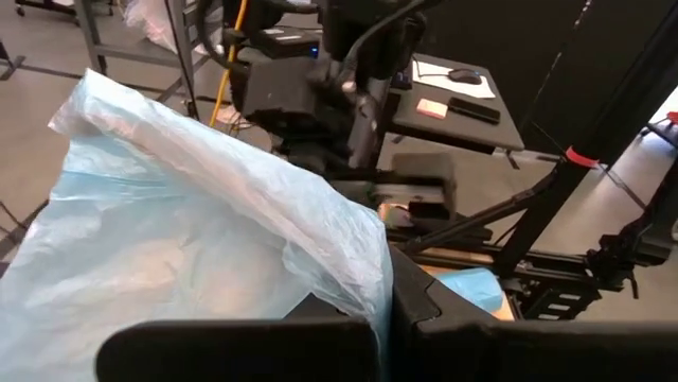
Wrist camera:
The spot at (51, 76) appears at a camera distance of 248.2 cm.
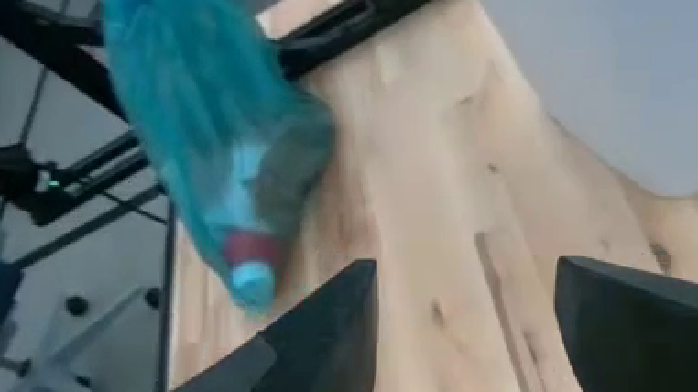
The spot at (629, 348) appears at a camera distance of 7.1 cm.
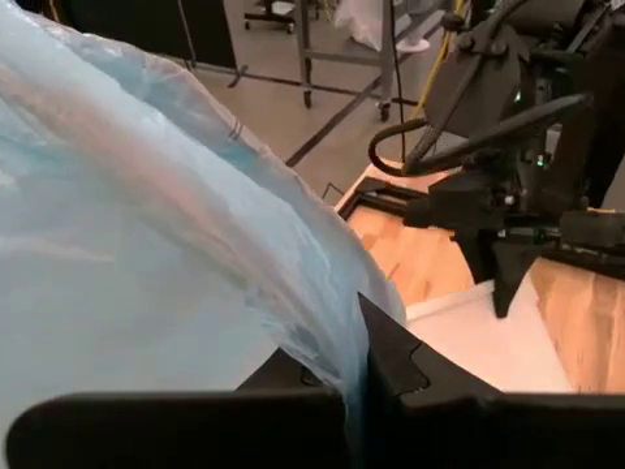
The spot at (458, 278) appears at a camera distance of 75.7 cm.
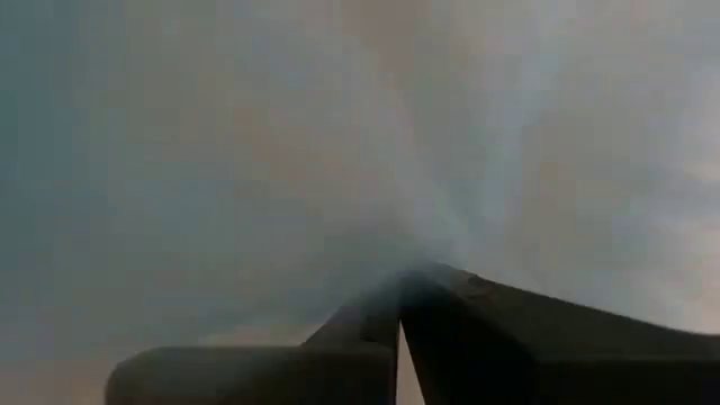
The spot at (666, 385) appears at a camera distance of 3.5 cm.
